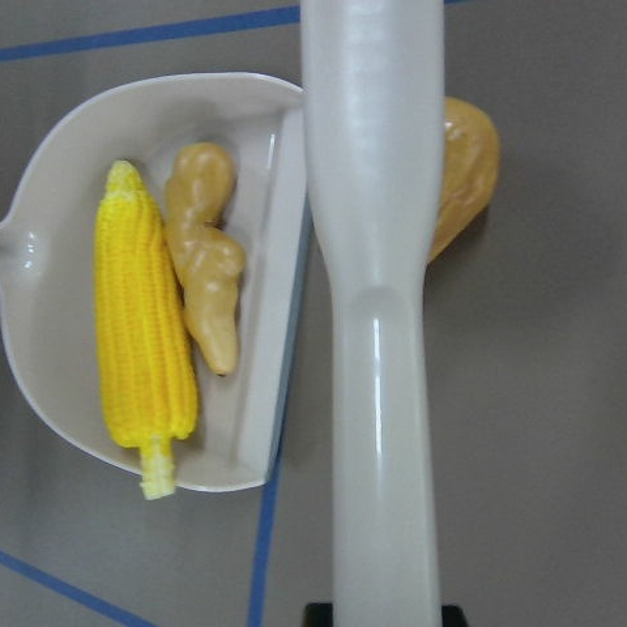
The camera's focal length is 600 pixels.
[request] Is the corn near (x=149, y=388) or is the brush handle near (x=372, y=68) the farther one from the camera?
[reply] The corn is deeper.
[request] What is the maximum extent of the corn near (x=149, y=388)?
[reply] around 20.7 cm
[request] Width of the corn near (x=149, y=388) please.
[reply] Looks like 4.9 cm.
